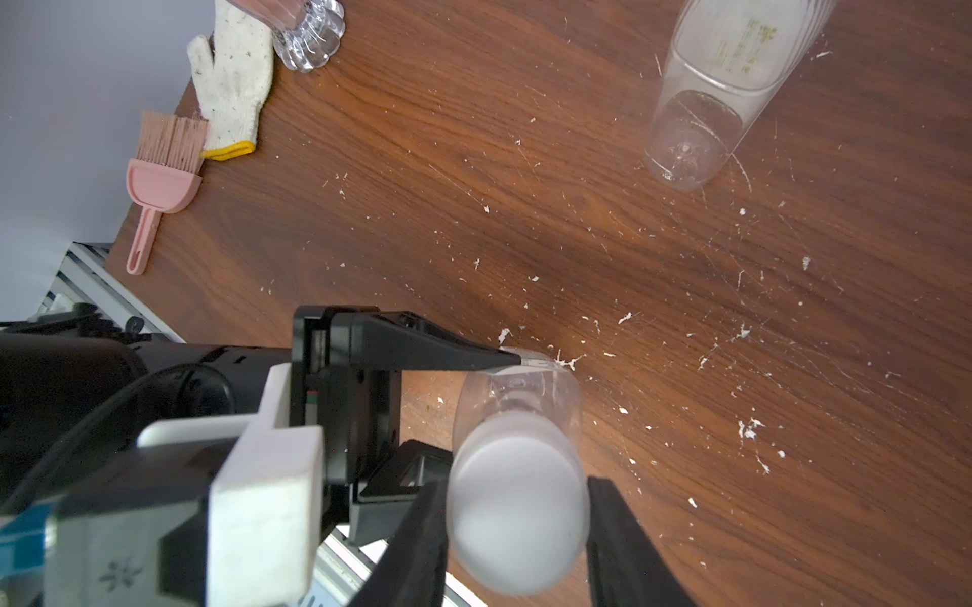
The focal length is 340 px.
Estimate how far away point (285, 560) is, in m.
0.079
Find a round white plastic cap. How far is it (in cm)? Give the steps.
Location: (517, 504)
Endpoints: (447, 503), (589, 503)
Size in the image = 589 − 447 = 142 px
True size ≈ 3.5 cm
Depth = focal length × true size / size in the image = 340 × 3.5 / 142 = 8.4 cm
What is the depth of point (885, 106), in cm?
26.9
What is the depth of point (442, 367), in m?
0.164
